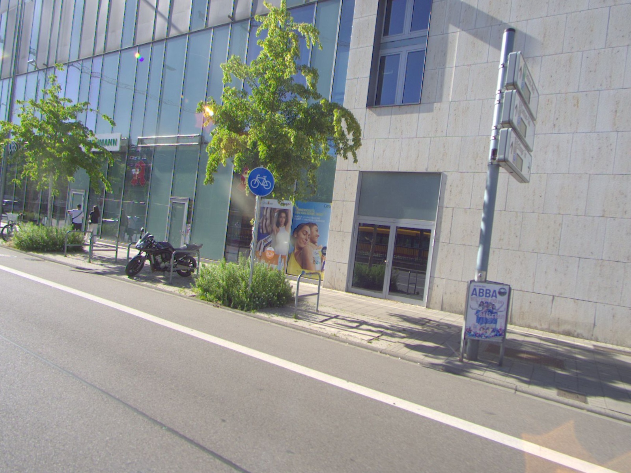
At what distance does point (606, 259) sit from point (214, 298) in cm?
863

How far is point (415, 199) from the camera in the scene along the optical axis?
426 inches

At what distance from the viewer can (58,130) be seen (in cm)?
1382

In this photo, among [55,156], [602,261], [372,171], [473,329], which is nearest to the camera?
[473,329]

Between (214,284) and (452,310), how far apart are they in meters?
6.01

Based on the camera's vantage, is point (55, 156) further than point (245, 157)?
Yes

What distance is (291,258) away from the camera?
43.2 ft

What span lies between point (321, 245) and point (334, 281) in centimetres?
127

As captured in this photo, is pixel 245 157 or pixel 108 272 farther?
pixel 108 272

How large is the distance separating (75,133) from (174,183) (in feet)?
13.2

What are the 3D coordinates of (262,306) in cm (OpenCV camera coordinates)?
(-115, 147, 847)

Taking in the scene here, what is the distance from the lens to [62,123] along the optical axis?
1409 cm

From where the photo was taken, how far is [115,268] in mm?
11812

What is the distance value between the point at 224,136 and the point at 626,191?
8617mm

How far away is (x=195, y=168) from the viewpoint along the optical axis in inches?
634

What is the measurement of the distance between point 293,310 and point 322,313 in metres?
0.65

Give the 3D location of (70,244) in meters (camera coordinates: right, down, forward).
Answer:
(-9.01, 0.30, 14.64)

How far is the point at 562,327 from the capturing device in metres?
8.62

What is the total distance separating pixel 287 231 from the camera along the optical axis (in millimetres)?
13347

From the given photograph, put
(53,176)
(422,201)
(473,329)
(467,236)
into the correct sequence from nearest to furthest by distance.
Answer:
(473,329), (467,236), (422,201), (53,176)

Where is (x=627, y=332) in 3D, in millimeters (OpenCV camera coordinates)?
(6652, 1975, 8006)

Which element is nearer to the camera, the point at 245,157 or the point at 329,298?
the point at 245,157

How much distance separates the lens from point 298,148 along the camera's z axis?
7.71 meters
